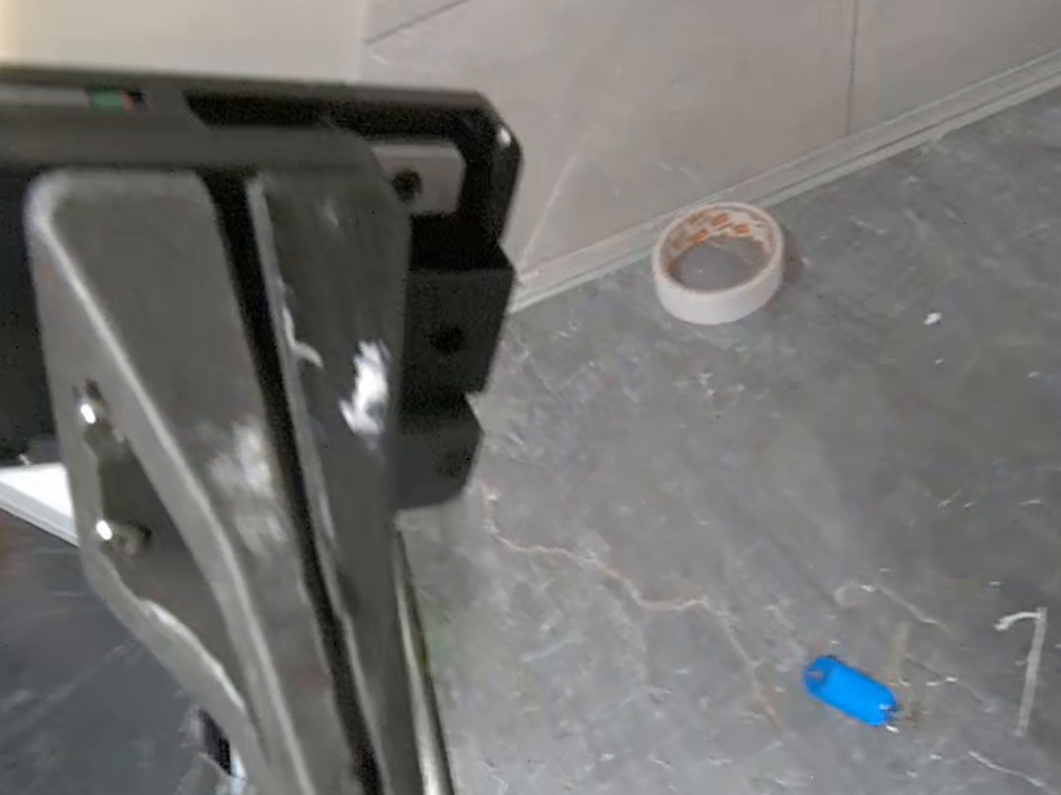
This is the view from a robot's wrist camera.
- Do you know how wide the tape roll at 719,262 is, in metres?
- It's about 0.10 m across.
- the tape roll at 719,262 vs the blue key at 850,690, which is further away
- The tape roll is further.
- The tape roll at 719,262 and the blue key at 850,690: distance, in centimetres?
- Best guess: 32 cm.
